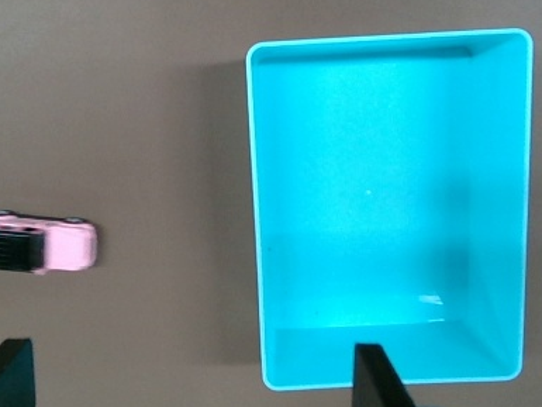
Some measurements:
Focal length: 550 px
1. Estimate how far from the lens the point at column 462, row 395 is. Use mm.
652
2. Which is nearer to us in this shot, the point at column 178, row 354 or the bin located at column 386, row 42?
bin located at column 386, row 42
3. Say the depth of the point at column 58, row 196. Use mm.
577
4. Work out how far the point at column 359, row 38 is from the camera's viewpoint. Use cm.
45.2
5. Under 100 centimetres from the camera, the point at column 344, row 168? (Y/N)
Y
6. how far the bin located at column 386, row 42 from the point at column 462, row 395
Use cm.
41.4
